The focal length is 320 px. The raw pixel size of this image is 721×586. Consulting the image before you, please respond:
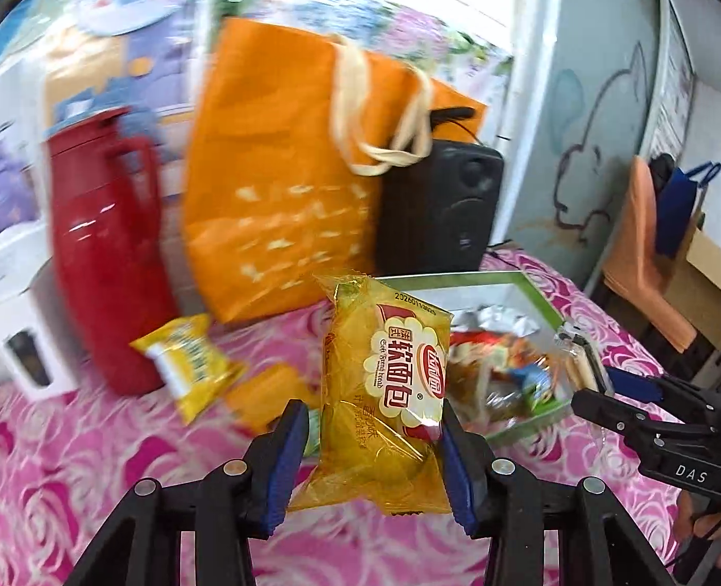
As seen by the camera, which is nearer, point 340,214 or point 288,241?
point 288,241

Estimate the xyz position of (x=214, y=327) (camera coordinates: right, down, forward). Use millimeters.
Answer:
(-186, 40, 374)

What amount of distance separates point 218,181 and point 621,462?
538 millimetres

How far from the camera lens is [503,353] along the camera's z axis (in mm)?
321

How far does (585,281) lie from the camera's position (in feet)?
3.653

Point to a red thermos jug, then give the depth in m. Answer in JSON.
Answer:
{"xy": [105, 251], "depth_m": 0.220}

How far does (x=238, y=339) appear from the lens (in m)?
0.359

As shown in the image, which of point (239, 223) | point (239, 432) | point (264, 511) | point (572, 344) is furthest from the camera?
point (239, 223)

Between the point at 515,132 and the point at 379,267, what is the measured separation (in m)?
0.370

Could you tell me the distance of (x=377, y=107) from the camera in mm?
337

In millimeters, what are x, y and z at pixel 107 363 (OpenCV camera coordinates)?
(-274, 68, 257)

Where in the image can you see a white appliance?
[17, 344]

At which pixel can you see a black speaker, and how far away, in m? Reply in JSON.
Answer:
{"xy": [440, 209], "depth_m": 0.344}

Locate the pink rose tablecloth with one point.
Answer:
(110, 478)

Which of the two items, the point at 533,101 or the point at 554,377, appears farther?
the point at 533,101

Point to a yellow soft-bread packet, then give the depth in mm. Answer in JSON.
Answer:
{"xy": [386, 395], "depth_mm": 98}

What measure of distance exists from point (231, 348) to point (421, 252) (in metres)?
0.250

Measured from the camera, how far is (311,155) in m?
0.316

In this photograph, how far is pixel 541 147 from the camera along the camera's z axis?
1.805 feet

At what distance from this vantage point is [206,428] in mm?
262

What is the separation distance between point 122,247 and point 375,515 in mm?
327

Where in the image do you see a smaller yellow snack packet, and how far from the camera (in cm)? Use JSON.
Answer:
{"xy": [190, 364], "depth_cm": 26.6}

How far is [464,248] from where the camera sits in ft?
1.274
